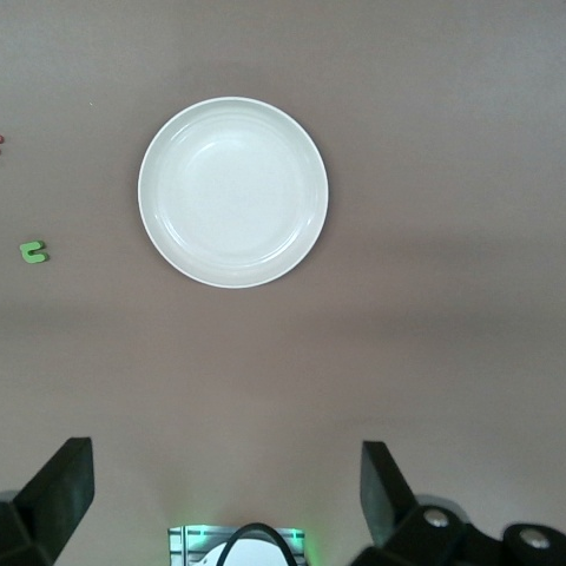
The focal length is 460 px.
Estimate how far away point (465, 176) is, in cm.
49.5
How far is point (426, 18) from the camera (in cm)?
44.6
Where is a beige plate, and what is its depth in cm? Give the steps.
Pixel: (235, 191)
Opposite edges: (137, 192), (328, 192)
Size in the image = 328 - 137 = 191 px
True size ≈ 20.0 cm
Depth = focal length * true size / size in the image = 460 * 20.0 / 191 = 48.2 cm
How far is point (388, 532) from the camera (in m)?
0.12
